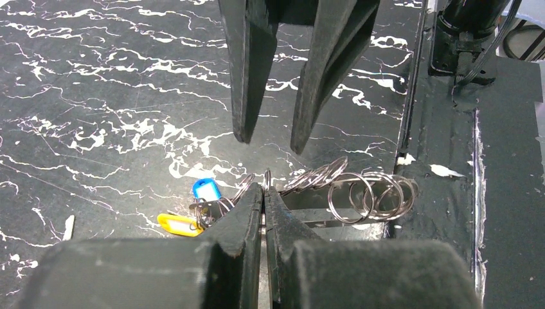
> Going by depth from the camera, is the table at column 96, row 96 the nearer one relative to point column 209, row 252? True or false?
false
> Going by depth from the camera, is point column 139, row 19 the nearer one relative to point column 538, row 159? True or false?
false
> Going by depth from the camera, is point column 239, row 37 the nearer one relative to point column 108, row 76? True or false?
true
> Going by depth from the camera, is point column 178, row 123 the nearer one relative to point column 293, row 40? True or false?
true
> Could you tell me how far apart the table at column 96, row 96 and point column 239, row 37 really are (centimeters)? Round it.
32 centimetres
